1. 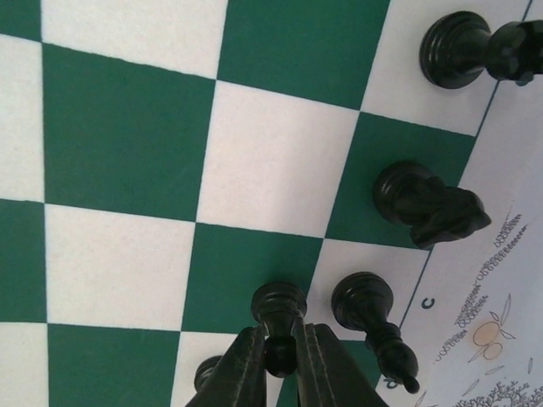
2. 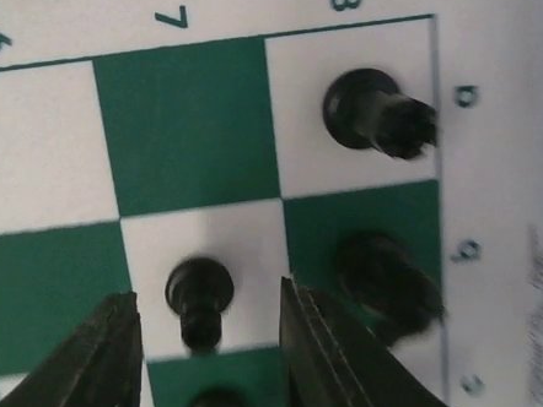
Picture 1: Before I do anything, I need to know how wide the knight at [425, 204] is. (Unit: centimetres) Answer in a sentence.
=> Side to side, the width of the knight at [425, 204] is about 1.7 centimeters.
